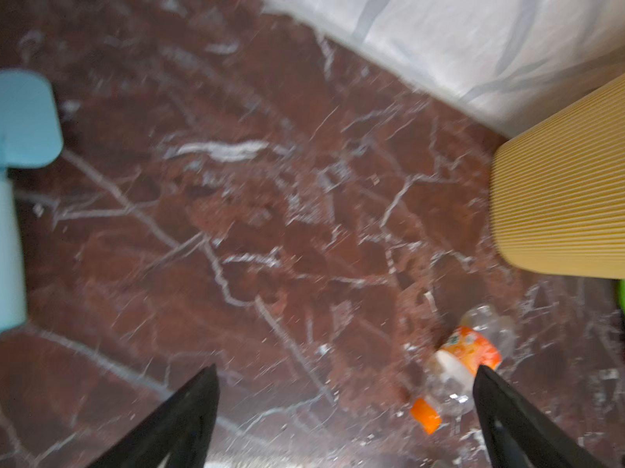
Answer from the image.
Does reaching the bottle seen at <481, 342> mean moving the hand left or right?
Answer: right
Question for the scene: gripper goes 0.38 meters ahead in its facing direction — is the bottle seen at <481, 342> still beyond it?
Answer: nope
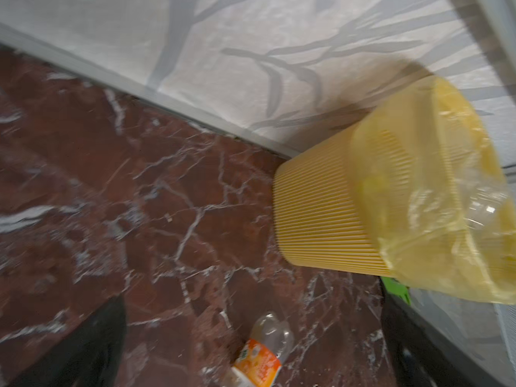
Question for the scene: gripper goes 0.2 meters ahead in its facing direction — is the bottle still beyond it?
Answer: nope
